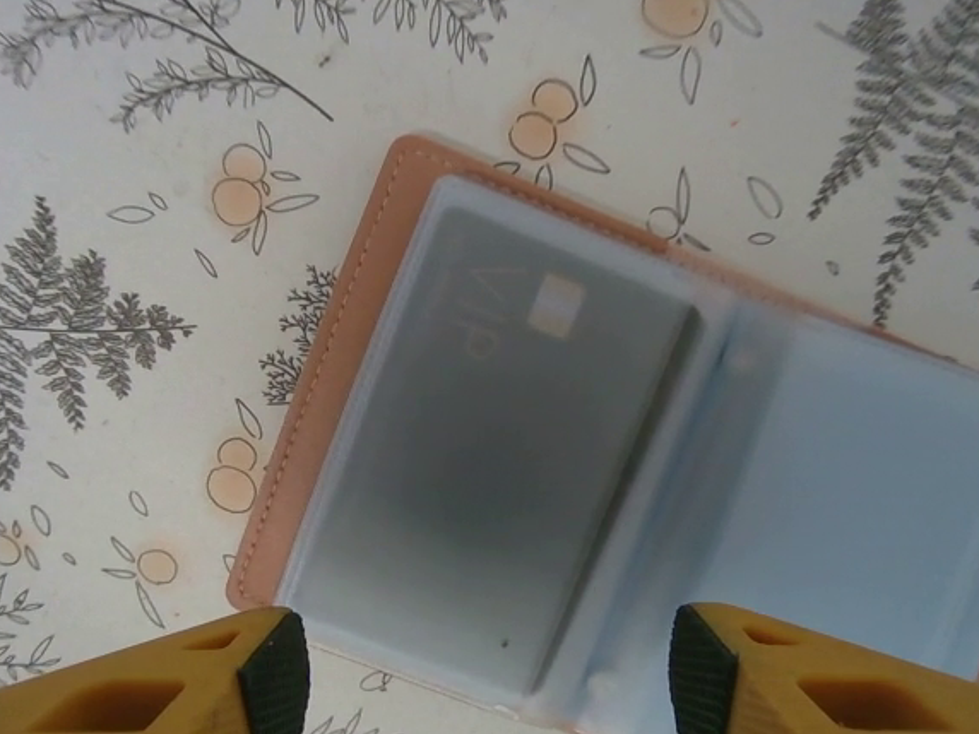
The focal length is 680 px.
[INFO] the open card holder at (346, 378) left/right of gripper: Left.
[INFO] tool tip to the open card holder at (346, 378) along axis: 5 cm.
